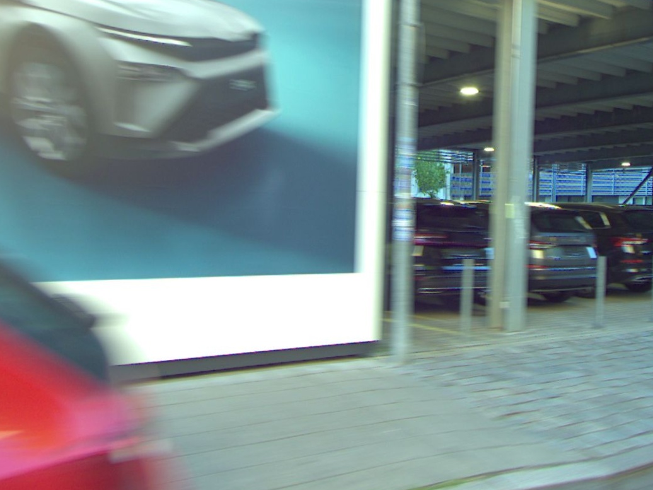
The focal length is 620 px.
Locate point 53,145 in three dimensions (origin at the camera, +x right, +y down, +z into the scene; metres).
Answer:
(-2.01, -0.70, 4.45)

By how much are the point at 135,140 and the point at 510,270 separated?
16.2 ft

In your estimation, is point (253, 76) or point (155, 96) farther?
point (253, 76)

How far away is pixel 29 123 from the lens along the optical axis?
172 inches

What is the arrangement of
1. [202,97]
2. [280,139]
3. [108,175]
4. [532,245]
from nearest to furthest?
[108,175] → [202,97] → [280,139] → [532,245]

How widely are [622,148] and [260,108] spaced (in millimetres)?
33612

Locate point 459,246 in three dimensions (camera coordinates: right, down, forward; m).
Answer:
(1.82, 0.01, 8.64)

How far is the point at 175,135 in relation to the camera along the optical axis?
498 cm

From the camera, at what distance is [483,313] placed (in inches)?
344

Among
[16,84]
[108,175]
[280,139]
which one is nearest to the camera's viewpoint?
[16,84]

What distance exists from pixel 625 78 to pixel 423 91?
6.39 meters

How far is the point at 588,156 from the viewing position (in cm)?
4176

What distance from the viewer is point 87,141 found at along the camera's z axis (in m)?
4.56

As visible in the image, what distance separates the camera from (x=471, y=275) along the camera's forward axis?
8.57 meters

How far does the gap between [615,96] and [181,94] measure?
785 inches

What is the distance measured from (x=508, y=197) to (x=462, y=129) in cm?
2309

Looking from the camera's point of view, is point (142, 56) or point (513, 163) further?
point (513, 163)

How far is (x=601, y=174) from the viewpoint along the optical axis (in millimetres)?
50677

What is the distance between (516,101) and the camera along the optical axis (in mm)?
7727

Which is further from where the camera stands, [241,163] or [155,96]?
[241,163]

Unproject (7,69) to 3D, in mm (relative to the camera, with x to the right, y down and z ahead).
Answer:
(-2255, -1191, 4231)

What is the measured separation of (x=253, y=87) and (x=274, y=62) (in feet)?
1.00

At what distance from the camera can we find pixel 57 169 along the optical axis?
4486 mm
